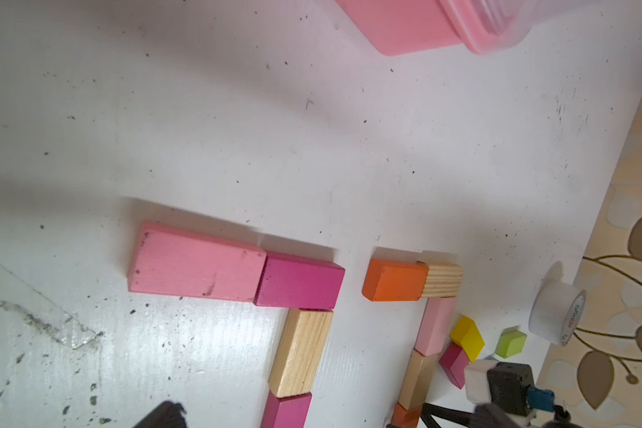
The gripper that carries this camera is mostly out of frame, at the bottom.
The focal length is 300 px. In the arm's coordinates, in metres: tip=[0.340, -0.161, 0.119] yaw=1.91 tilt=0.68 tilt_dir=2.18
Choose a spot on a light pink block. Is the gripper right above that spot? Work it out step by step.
Light pink block: at (440, 305)
Spot straight below the gripper: (229, 307)
Gap right in the picture ≈ 0.202 m
Gap up in the picture ≈ -0.063 m
Picture right, in the arm's axes = (cos(yaw), sin(yaw)) = (cos(1.91), sin(1.91)) = (-0.333, 0.943)
Picture up, in the arm's axes = (-sin(yaw), cos(yaw)) = (-0.943, -0.333)
Move = gap right × picture right + gap up × picture up = 0.202 × (-0.333, 0.943) + (-0.063) × (-0.943, -0.333) = (-0.008, 0.211) m
New position = tip + move = (0.340, -0.161) + (-0.008, 0.211) = (0.332, 0.050) m
Distance to move = √((-0.008)² + 0.211²) = 0.211 m
Lined up (within 0.02 m)? 0.211 ≥ 0.02, so no
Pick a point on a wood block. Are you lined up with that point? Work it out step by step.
Wood block: at (299, 348)
Spot straight below the gripper: (229, 307)
Gap right in the picture ≈ 0.044 m
Gap up in the picture ≈ -0.044 m
Picture right, in the arm's axes = (cos(yaw), sin(yaw)) = (cos(1.91), sin(1.91)) = (-0.333, 0.943)
Picture up, in the arm's axes = (-sin(yaw), cos(yaw)) = (-0.943, -0.333)
Move = gap right × picture right + gap up × picture up = 0.044 × (-0.333, 0.943) + (-0.044) × (-0.943, -0.333) = (0.027, 0.056) m
New position = tip + move = (0.340, -0.161) + (0.027, 0.056) = (0.367, -0.105) m
Distance to move = √(0.027² + 0.056²) = 0.062 m
Lined up (within 0.02 m)? 0.062 ≥ 0.02, so no
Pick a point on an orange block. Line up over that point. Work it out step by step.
Orange block: at (395, 281)
Spot straight below the gripper: (229, 307)
Gap right in the picture ≈ 0.132 m
Gap up in the picture ≈ -0.020 m (measured in the arm's xy plane; from this camera angle, the point appears above the landing spot)
Picture right, in the arm's axes = (cos(yaw), sin(yaw)) = (cos(1.91), sin(1.91)) = (-0.333, 0.943)
Picture up, in the arm's axes = (-sin(yaw), cos(yaw)) = (-0.943, -0.333)
Move = gap right × picture right + gap up × picture up = 0.132 × (-0.333, 0.943) + (-0.020) × (-0.943, -0.333) = (-0.025, 0.131) m
New position = tip + move = (0.340, -0.161) + (-0.025, 0.131) = (0.315, -0.030) m
Distance to move = √((-0.025)² + 0.131²) = 0.133 m
Lined up to begin with (within 0.02 m)? 0.133 ≥ 0.02, so no
